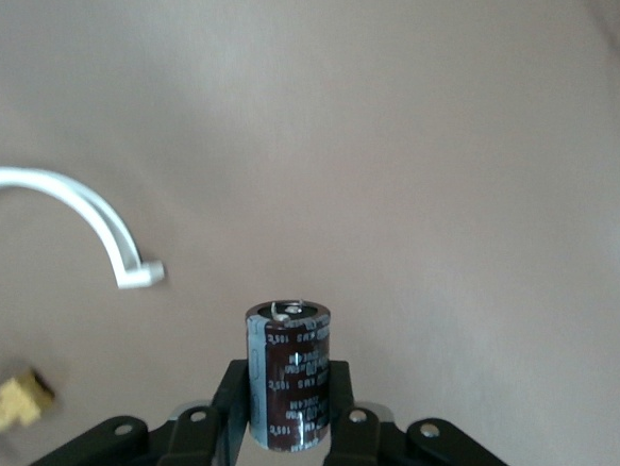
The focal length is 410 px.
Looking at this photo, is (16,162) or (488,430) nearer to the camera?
(16,162)

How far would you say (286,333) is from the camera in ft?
0.438

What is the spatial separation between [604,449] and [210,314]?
35.0 centimetres

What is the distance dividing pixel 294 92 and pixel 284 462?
11.70 inches

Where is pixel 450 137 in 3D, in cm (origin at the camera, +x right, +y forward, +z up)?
(10.4, 30.5, 7.0)

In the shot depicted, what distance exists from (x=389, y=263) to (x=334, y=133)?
0.107 m

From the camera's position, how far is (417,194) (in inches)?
12.23

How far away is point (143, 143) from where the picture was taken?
30.4cm

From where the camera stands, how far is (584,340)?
32.8 cm

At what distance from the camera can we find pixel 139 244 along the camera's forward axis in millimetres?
314

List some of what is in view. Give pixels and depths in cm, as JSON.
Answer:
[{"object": "electrolytic capacitor", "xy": [287, 376], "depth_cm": 13.5}, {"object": "small brass valve", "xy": [15, 401], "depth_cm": 30.5}, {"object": "white curved clip", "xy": [72, 194], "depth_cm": 29.0}]

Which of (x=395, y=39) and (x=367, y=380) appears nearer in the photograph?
(x=395, y=39)

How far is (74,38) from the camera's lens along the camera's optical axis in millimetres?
293

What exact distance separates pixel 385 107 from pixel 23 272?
0.988ft

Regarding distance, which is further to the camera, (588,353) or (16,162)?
(588,353)

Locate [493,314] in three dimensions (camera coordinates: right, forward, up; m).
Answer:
(0.146, 0.324, -0.065)

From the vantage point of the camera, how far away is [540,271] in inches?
12.58

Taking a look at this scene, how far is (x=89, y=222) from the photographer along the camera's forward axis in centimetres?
31.1
